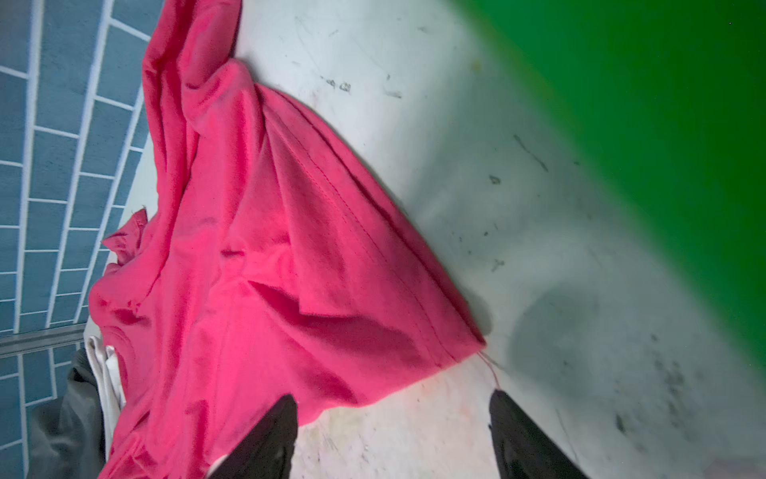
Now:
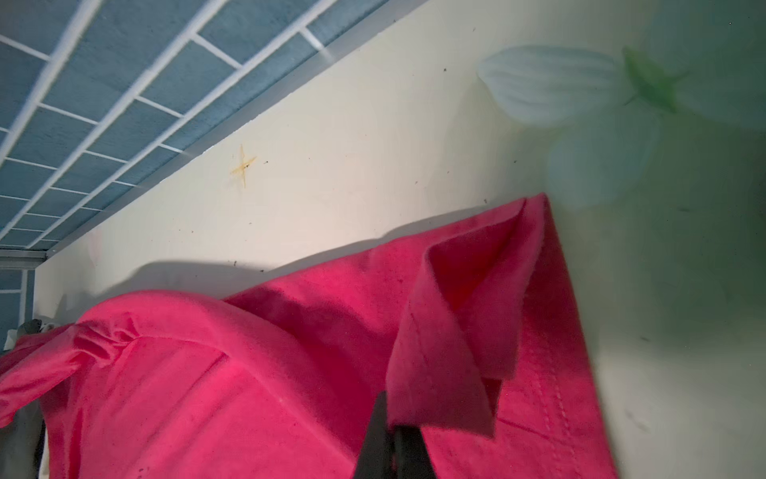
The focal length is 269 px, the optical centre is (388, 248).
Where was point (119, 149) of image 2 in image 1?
[103, 163]
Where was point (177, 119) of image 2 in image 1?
[131, 113]
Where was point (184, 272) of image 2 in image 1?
hidden
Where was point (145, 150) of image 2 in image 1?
[122, 158]
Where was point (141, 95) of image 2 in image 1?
[97, 93]
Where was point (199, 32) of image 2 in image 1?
[112, 15]
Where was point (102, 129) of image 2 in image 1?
[83, 142]
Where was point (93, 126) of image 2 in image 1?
[77, 140]
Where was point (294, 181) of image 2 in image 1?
hidden
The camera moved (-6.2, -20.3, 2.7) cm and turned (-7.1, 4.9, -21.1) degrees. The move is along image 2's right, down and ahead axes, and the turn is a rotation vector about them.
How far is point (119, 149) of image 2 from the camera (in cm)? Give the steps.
In image 1: (103, 163)
Lens distortion: small
With the camera's turn undone = (103, 163) rotated by (7.1, -4.9, 21.1) degrees = (91, -8)
Disparity in y = -8 − 149 = -157 px
Pixels from centre = -8 − 248 = -256 px
Depth = (focal length × move down − pixels from centre × move ahead) ÷ disparity = (269 × (-20.3) − (-256) × 2.7) ÷ (-157) = (-5460.7 − (-691.2)) ÷ (-157) = -4769.5 ÷ (-157) = 30.4 cm
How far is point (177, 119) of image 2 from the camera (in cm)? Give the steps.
In image 1: (131, 113)
Lens distortion: small, but non-square pixels can throw off triangulation
Estimated depth ≈ 27.2 cm
